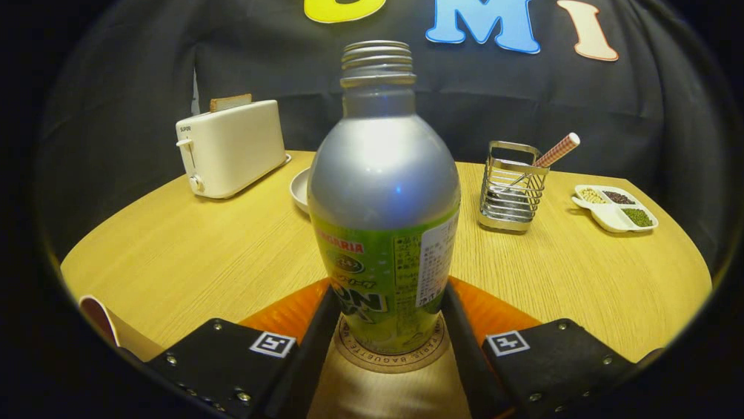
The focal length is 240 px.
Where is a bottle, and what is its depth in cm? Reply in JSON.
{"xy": [382, 175], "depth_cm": 7.3}
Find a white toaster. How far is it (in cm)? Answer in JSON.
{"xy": [230, 147], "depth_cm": 31.6}
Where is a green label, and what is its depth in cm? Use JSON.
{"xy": [385, 264], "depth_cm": 8.2}
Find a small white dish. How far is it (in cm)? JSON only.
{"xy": [300, 182], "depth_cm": 33.3}
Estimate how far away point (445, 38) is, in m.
0.485
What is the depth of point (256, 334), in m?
0.065
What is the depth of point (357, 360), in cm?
11.3
